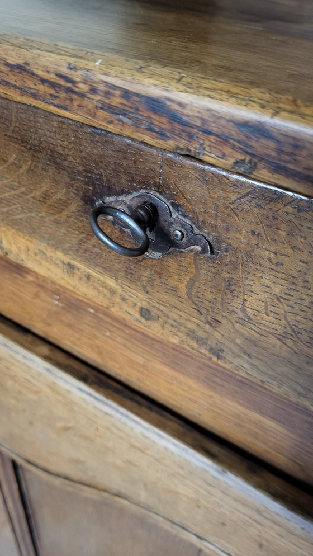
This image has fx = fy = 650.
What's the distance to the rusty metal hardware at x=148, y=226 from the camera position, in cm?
Looks like 32.9 cm.
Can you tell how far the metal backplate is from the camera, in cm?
The camera is 32.7 cm from the metal backplate.
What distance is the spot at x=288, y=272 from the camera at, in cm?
30.3 cm or so.
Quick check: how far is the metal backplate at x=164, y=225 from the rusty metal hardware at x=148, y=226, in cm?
Close to 0.8 cm.
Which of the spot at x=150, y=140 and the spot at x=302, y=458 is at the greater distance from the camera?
The farther one is the spot at x=302, y=458.
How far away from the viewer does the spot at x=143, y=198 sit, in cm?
It's about 32.5 cm away.
